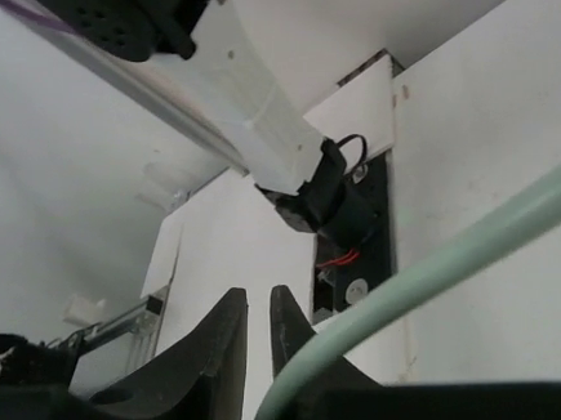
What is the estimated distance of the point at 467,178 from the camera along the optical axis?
20.18 inches

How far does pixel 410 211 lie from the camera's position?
0.549 metres

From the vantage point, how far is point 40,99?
3.075ft

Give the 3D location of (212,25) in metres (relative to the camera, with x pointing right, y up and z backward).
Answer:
(-0.045, 0.122, -0.341)

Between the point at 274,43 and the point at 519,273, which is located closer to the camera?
the point at 519,273

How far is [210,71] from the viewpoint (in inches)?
13.90

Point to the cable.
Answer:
(481, 246)

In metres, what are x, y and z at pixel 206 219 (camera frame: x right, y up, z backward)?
(-0.137, -0.019, -0.955)

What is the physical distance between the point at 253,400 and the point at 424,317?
0.773 ft

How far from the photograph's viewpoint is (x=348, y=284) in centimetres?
55.2

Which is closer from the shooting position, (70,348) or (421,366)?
(421,366)

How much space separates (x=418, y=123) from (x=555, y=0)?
18.8 cm

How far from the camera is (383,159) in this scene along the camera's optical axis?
0.627 metres

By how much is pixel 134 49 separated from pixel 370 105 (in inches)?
17.88

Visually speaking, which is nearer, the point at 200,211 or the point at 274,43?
the point at 274,43

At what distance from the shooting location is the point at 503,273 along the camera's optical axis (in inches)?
16.75

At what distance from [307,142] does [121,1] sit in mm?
217

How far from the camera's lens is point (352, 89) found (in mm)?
776
